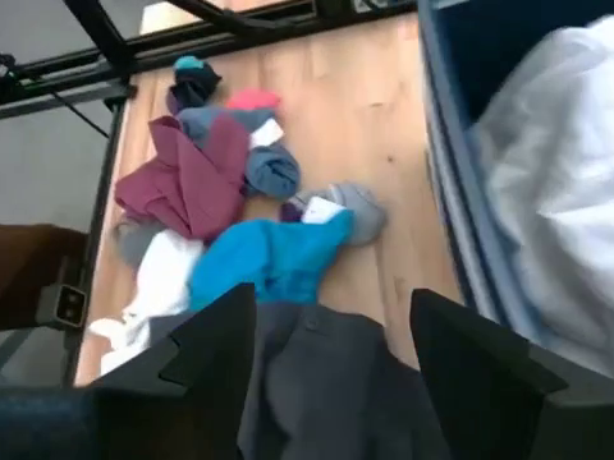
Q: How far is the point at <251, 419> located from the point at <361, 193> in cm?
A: 27.3 cm
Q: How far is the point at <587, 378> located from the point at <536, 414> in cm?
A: 1.0 cm
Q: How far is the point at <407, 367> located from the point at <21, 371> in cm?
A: 138.6 cm
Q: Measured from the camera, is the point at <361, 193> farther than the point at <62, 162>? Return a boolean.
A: false
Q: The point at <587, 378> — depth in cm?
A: 6.3 cm
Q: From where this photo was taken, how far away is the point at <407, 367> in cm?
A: 41.1 cm
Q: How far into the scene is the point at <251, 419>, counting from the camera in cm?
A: 31.9 cm
